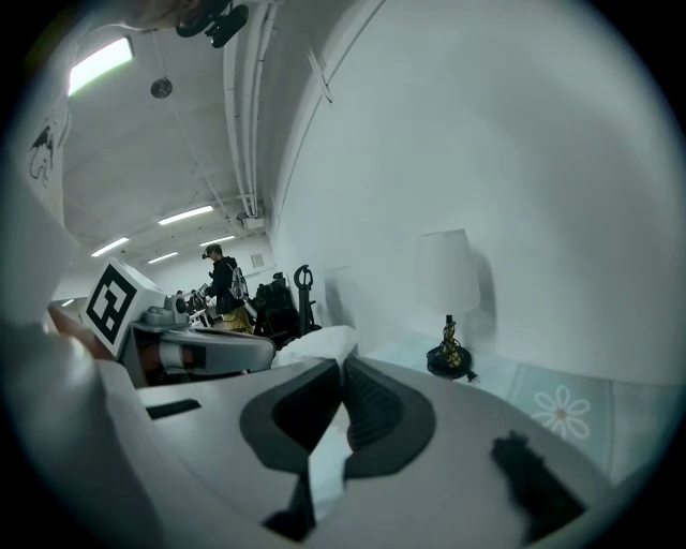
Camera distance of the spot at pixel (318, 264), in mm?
1506 millimeters.
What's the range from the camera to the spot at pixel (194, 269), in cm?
416.8 centimeters.
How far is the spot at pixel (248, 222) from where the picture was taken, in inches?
150.6 inches.
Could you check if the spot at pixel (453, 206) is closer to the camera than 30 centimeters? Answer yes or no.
No.
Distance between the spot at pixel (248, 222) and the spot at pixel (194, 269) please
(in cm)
264.2 centimeters.
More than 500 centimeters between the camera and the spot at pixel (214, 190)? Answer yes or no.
No.
